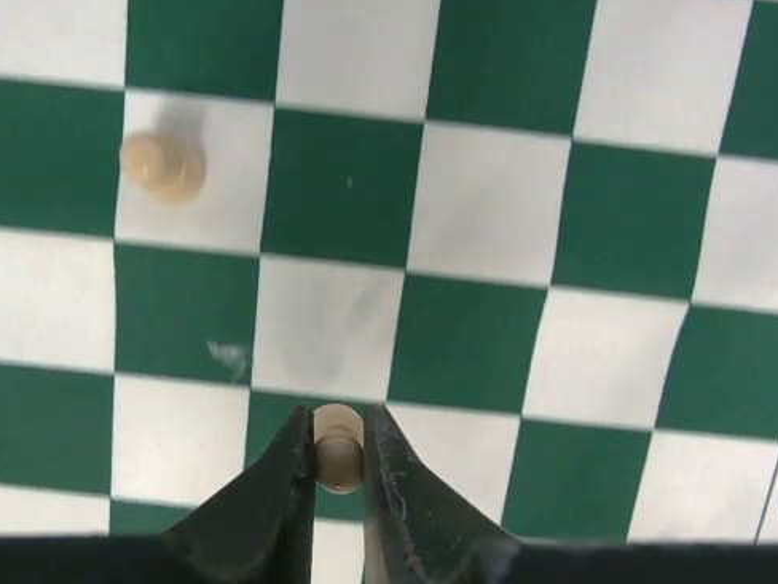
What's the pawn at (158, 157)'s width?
14 millimeters

